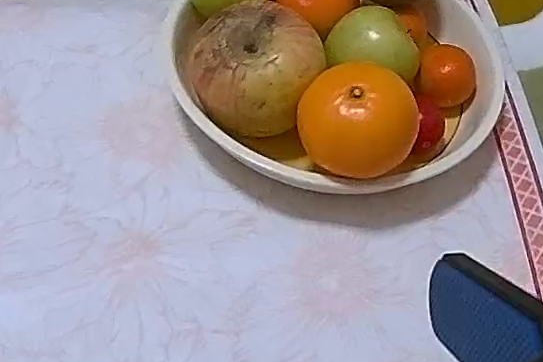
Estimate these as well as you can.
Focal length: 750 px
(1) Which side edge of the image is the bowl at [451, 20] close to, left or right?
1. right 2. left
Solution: 1
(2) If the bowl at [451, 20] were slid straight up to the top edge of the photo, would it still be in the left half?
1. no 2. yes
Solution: 1
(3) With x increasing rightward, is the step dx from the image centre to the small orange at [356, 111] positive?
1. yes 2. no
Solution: 1
